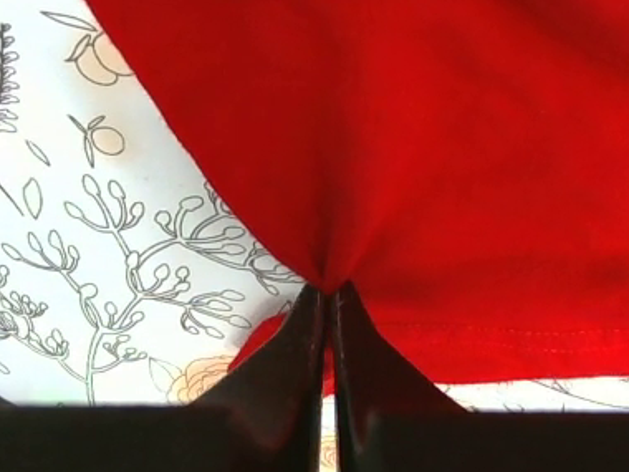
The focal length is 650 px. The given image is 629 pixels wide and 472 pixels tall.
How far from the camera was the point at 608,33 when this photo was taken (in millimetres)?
103

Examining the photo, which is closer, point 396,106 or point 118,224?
point 396,106

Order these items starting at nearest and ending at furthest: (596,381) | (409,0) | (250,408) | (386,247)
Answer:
(250,408), (409,0), (386,247), (596,381)

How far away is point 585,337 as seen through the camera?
6.11 inches

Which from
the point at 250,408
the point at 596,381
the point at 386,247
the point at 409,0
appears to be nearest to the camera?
the point at 250,408

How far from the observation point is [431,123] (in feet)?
0.386

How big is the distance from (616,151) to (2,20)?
11.4cm

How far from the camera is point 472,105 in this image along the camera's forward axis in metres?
0.115

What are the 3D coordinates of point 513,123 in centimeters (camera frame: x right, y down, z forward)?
(3.7, -2.1, 11.7)

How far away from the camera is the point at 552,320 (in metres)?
0.153

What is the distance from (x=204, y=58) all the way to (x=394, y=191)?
1.72 inches

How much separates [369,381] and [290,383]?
11 millimetres

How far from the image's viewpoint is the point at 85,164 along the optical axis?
135 mm

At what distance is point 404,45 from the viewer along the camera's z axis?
10.8 centimetres

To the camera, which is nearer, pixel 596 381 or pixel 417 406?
pixel 417 406

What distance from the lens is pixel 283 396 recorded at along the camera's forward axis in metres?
0.083

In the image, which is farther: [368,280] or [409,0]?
[368,280]

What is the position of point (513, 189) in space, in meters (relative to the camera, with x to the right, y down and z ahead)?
(0.040, -0.009, 0.128)

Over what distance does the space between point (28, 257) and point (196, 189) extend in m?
0.049

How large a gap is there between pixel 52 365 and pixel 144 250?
58 mm

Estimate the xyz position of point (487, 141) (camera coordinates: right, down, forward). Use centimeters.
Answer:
(3.2, -1.8, 12.0)

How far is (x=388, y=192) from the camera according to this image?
5.01 inches
